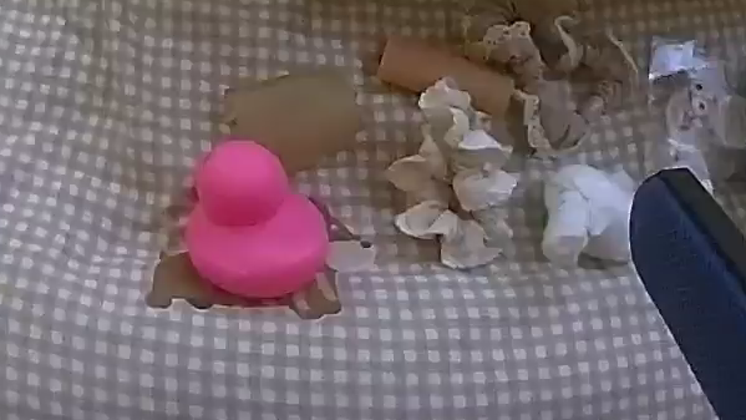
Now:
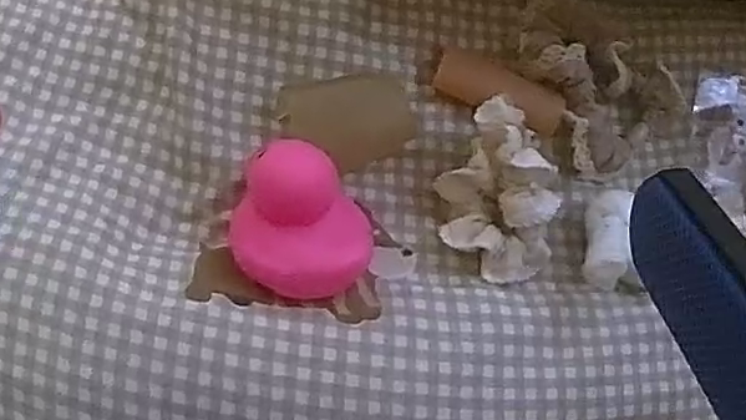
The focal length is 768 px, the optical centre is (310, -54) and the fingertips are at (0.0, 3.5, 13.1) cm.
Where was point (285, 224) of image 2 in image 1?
[238, 225]
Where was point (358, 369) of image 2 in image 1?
[323, 364]
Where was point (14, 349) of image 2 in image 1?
out of view
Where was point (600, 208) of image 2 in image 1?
[558, 185]
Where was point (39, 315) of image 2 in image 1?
[6, 334]
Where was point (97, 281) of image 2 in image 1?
[59, 295]
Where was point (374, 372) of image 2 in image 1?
[340, 365]
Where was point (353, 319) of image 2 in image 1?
[314, 314]
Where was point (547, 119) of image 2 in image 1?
[497, 99]
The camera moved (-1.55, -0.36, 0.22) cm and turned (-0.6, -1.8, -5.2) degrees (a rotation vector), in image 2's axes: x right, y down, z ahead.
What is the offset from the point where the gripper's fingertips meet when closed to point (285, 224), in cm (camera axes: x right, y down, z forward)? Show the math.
Match in image 1: (238, 225)
Lens distortion: too large to triangulate
Depth ~ 22.8 cm
Right of the camera ~ -0.8 cm
Down from the camera ~ 8.7 cm
Offset = (right, down, depth) - fingertips = (-0.8, 8.7, 22.8) - (0.0, 3.5, 13.1) = (-0.8, 5.2, 9.7) cm
Would the fingertips close on that exact spot? no
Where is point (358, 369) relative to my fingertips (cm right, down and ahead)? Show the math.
Match in image 1: (323, 364)
Lens distortion: too large to triangulate
Depth ~ 20.7 cm
Right of the camera ~ 1.4 cm
Down from the camera ~ 12.8 cm
Offset = (right, down, depth) - fingertips = (1.4, 12.8, 20.7) - (0.0, 3.5, 13.1) = (1.4, 9.3, 7.6) cm
Would the fingertips close on that exact spot? no
